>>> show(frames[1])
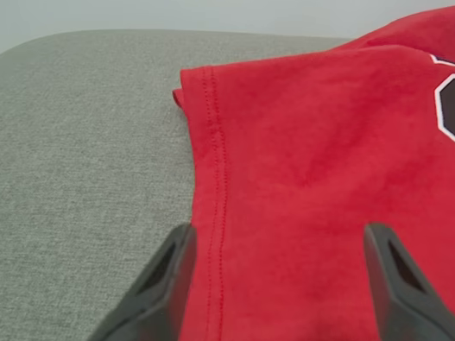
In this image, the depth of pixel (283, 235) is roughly 17.4 cm.
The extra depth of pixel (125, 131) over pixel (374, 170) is 6.4 cm.
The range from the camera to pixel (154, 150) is 24.6 cm.
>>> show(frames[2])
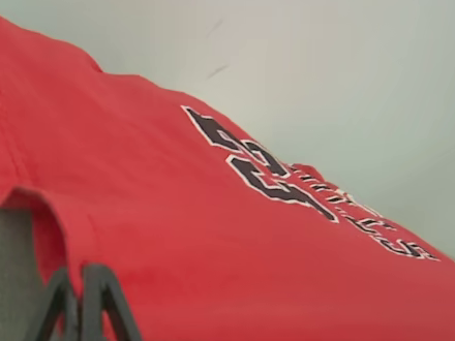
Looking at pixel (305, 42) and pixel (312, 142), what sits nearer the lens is pixel (305, 42).
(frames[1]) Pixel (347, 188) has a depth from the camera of 19.2 cm.
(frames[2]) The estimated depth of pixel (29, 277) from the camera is 13.4 cm.
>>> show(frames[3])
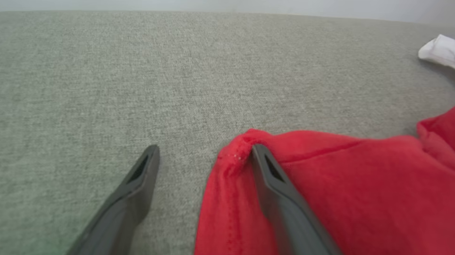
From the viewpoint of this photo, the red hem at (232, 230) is 8.2 cm away.
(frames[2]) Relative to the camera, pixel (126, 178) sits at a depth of 19.8 cm.
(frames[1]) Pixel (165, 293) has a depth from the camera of 8.4 cm.
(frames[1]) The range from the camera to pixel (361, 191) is 19.0 cm.
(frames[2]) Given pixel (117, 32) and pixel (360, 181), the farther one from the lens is pixel (360, 181).
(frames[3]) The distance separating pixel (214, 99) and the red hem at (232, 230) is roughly 6.7 cm.
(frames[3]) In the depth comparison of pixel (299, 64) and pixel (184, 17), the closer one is pixel (299, 64).
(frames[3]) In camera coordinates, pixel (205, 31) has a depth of 17.7 cm.
